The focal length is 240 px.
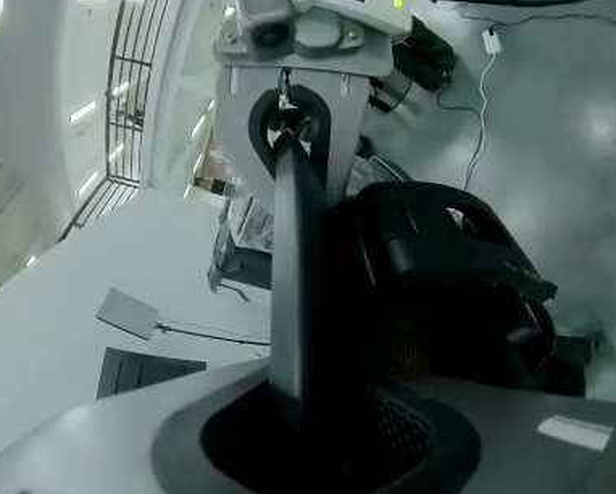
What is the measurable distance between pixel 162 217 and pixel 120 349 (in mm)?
1644

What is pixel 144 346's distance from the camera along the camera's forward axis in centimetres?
146.7

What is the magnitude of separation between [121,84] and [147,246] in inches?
135.99

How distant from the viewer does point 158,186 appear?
4527 millimetres

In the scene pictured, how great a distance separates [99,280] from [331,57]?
2442 millimetres

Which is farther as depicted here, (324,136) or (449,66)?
(449,66)

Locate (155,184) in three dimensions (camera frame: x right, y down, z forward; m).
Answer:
(-3.200, -1.275, 4.502)

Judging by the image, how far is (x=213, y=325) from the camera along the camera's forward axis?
1.825 metres

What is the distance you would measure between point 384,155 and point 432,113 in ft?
1.745

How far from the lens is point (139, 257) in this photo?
2.038 metres

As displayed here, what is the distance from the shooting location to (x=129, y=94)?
3337mm

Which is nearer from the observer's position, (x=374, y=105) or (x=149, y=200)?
(x=374, y=105)

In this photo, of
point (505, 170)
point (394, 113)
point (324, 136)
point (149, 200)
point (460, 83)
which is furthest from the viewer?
point (149, 200)

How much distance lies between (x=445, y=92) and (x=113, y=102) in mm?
5238

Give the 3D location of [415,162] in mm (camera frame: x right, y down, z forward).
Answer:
(735, -577, 1514)

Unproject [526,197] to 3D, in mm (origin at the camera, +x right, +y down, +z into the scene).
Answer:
(939, -201, 813)

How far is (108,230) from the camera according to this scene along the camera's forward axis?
6.935 ft

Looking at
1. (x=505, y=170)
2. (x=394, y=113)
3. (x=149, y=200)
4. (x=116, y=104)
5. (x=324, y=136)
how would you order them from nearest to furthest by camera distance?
1. (x=324, y=136)
2. (x=505, y=170)
3. (x=394, y=113)
4. (x=149, y=200)
5. (x=116, y=104)

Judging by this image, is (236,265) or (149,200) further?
(149,200)

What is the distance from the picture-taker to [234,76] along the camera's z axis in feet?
0.396

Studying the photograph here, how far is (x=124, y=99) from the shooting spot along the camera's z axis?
3379mm

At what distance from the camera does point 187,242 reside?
2.399m

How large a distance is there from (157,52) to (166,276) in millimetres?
3421
